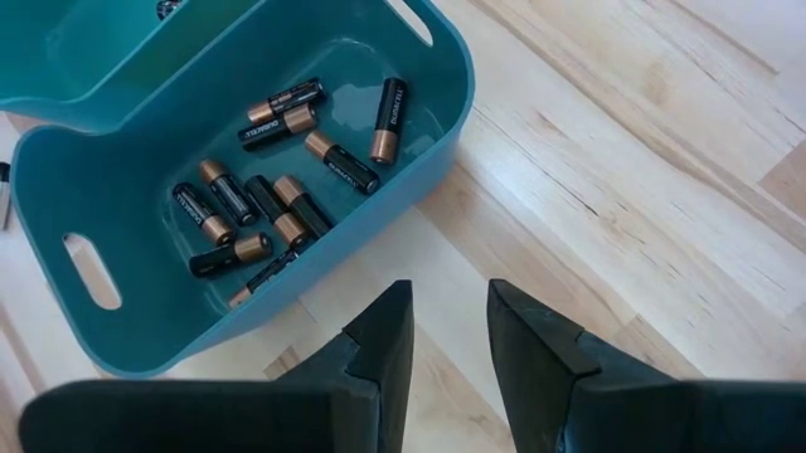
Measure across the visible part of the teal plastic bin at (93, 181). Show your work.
True size ≈ 20.6 cm
Opposite edges: (50, 282), (465, 48)
Size in pixels = √((465 − 50)² + (282 − 48)²) = 476 px
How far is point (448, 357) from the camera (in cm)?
21.9
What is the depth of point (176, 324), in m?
0.219
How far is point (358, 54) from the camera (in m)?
0.256
